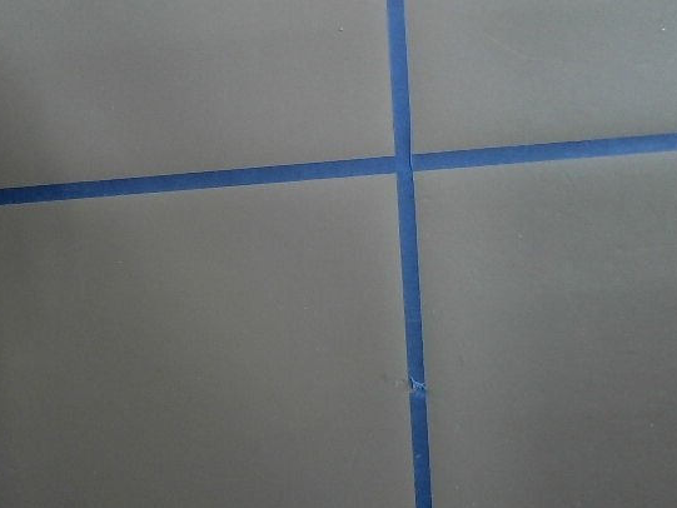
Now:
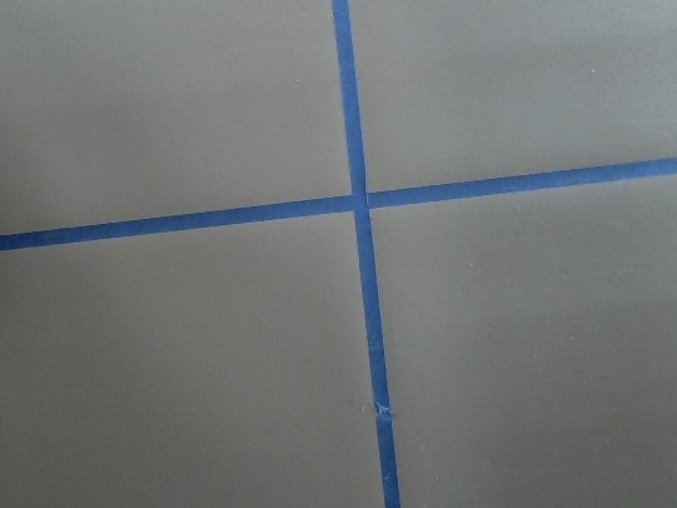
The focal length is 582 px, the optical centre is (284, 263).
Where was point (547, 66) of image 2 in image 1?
[614, 23]
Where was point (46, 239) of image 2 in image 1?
[65, 193]
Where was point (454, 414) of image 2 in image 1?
[493, 393]
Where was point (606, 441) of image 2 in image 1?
[651, 425]
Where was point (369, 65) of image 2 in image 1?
[421, 14]
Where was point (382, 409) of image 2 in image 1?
[416, 385]
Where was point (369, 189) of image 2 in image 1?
[414, 150]
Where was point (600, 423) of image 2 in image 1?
[645, 407]
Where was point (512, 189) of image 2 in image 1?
[568, 155]
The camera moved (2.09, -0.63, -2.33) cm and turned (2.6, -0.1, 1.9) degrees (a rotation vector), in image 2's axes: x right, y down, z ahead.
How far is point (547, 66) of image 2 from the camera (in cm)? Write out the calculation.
Same point in image 1: (614, 23)
Lens distortion: small
With the camera's turn undone = (614, 23) rotated by (-2.6, 0.1, -1.9) degrees = (602, 43)
Disparity in x = 602 − 547 = 55 px
Pixels from centre = 602 − 284 = 318 px
Depth = (focal length × move right − pixels from centre × move ahead) / disparity = (582 × 2.09 − 318 × (-2.33)) / 55 = (1216.38 − (-740.94)) / 55 = 1957.32 / 55 = 35.6 cm
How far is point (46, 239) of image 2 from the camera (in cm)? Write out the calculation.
Same point in image 1: (65, 193)
Lens distortion: small
With the camera's turn undone = (65, 193) rotated by (-2.6, 0.1, -1.9) degrees = (65, 227)
Disparity in x = 65 − 46 = 19 px
Pixels from centre = 65 − 284 = -219 px
Depth = (focal length × move right − pixels from centre × move ahead) / disparity = (582 × 2.09 − (-219) × (-2.33)) / 19 = (1216.38 − 510.27) / 19 = 706.11 / 19 = 37.2 cm
